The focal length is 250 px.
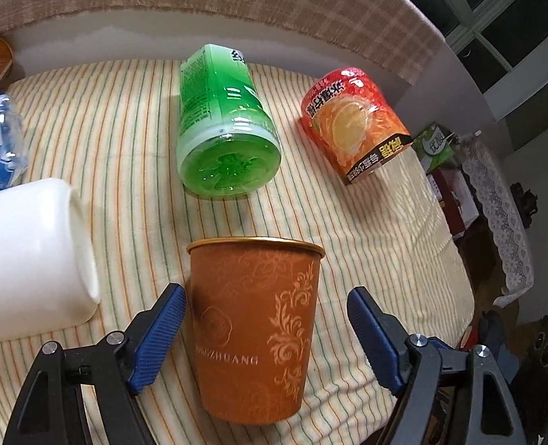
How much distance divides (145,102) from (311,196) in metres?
0.17

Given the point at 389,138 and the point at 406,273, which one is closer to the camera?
the point at 389,138

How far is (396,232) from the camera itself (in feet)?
0.82

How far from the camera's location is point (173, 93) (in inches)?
7.66

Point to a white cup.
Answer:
(7, 262)

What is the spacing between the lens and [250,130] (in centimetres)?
12.6

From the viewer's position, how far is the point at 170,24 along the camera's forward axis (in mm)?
178

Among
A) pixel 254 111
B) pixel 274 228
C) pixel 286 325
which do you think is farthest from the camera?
pixel 274 228

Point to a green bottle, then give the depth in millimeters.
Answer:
(222,125), 122 millimeters

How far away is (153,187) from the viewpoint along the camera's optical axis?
0.509ft

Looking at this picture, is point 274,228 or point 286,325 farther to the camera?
point 274,228

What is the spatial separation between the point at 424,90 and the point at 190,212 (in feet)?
1.82

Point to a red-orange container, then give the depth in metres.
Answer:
(356,121), 0.195 metres

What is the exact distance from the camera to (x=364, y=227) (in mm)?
232

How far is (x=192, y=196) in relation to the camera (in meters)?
0.17

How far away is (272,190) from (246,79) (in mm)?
90

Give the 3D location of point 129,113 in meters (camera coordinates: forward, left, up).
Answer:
(0.167, 0.119, 0.091)

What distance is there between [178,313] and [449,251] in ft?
1.19

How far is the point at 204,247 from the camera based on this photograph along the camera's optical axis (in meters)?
0.10

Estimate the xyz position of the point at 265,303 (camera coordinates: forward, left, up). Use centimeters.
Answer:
(9.4, 0.3, -3.1)

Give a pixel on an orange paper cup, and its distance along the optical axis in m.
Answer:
(255, 327), 0.092 m
